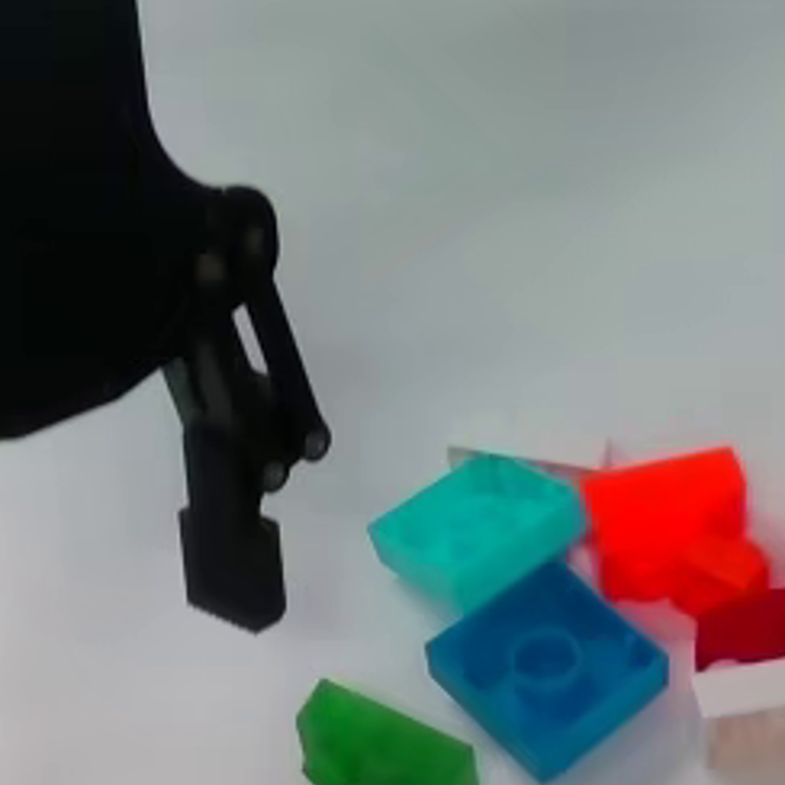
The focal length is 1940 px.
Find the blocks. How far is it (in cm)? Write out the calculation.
Position in the image: (609, 625)
Edge pixels: (490, 599), (613, 734)
Apparent size = sqrt((613 - 490)^2 + (734 - 599)^2) = 183 px
True size ≈ 3.3 cm
Distance from the camera = focal length * true size / apparent size = 1940 * 3.3 / 183 = 35.0 cm
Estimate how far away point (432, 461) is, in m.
0.411
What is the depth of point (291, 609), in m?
0.385
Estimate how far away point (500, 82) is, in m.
0.511
